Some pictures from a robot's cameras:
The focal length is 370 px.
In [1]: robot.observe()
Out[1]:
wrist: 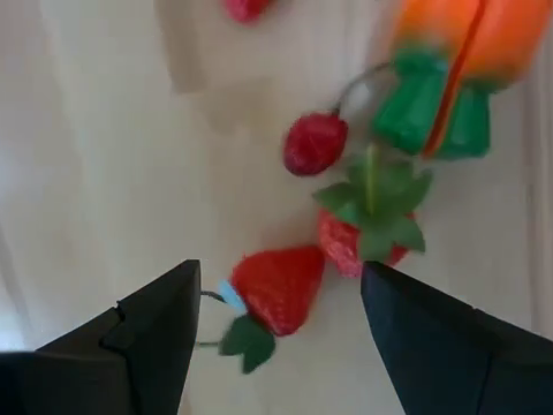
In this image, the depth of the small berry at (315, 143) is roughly 13.3 centimetres.
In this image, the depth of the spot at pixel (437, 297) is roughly 8.2 centimetres.
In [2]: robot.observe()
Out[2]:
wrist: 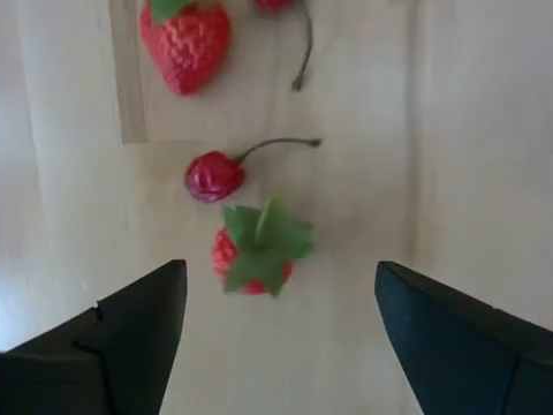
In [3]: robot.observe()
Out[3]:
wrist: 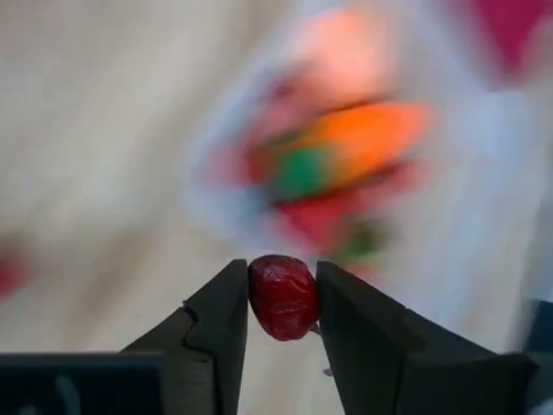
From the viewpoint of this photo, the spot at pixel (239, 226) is 22.4 centimetres away.
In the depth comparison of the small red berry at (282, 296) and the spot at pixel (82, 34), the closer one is the small red berry at (282, 296).
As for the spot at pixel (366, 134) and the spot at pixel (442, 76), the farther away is the spot at pixel (442, 76).
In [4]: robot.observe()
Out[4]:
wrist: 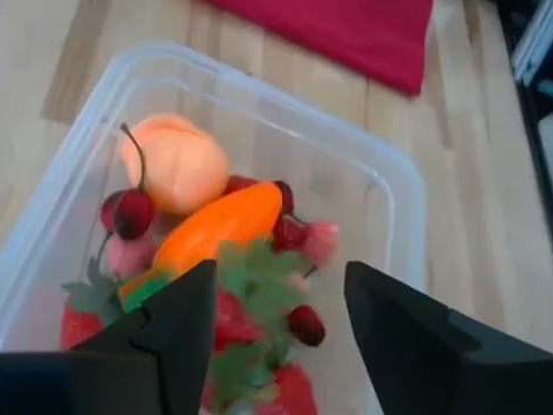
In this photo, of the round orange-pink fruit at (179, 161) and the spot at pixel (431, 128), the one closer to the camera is the round orange-pink fruit at (179, 161).
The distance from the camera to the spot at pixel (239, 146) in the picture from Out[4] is 27.0 centimetres.
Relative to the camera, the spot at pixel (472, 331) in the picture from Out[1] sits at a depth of 6.7 centimetres.
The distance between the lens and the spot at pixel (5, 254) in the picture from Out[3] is 16.2 centimetres.
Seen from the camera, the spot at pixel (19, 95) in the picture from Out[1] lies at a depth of 15.4 centimetres.
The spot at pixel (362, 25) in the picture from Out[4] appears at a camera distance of 36.8 centimetres.
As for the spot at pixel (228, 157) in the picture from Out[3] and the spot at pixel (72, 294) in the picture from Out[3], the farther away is the spot at pixel (228, 157) in the picture from Out[3].
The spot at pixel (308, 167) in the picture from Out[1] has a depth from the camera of 13.7 centimetres.
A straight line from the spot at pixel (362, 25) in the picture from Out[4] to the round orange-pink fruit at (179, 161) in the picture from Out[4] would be 26.7 centimetres long.
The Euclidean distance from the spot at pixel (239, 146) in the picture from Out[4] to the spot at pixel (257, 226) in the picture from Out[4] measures 9.9 centimetres.
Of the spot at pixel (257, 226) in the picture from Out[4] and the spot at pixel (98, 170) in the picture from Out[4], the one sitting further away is the spot at pixel (98, 170) in the picture from Out[4].
